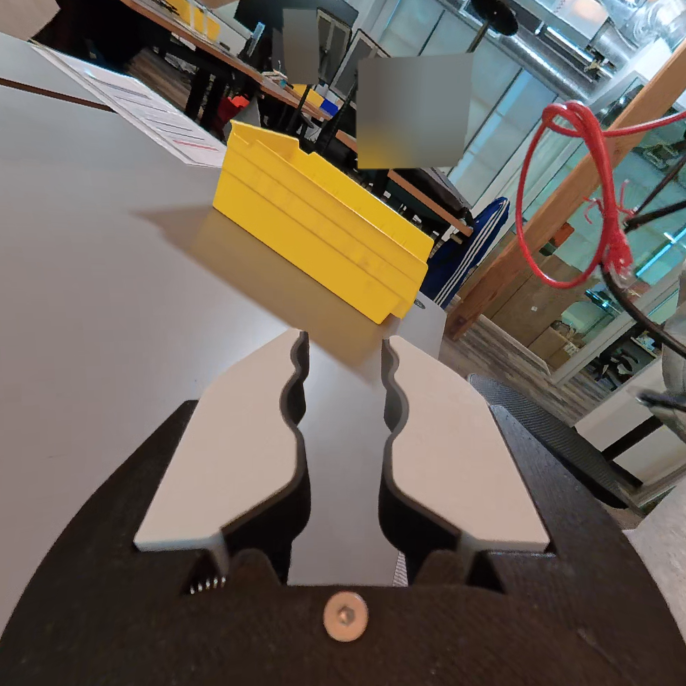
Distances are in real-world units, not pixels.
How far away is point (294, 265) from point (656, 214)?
1.316ft

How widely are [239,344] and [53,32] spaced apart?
2.692 meters

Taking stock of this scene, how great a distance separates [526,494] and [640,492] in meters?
2.974

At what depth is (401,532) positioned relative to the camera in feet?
0.235

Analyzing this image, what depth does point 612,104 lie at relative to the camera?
4332mm

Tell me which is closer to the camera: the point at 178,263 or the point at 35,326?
the point at 35,326

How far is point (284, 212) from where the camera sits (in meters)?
0.468

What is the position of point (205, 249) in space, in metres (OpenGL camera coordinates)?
(-0.143, 0.095, -0.398)

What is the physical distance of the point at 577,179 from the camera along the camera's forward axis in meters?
2.479

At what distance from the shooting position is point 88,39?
2.149 meters

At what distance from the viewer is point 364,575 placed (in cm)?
20.7

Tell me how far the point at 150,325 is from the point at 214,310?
6.3 cm

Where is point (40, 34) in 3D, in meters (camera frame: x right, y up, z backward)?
(-1.544, 1.567, -2.040)

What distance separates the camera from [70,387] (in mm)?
202

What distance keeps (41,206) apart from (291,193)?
0.787ft

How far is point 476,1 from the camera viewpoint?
2.738 m

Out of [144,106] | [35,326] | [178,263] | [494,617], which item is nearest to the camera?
[494,617]

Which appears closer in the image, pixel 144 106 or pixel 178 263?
pixel 178 263

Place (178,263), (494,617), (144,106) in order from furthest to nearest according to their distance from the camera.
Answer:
1. (144,106)
2. (178,263)
3. (494,617)

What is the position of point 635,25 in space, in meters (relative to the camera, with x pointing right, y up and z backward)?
(2.540, 2.738, -3.343)

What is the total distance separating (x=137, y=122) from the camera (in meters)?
0.580

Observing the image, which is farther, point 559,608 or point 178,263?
point 178,263
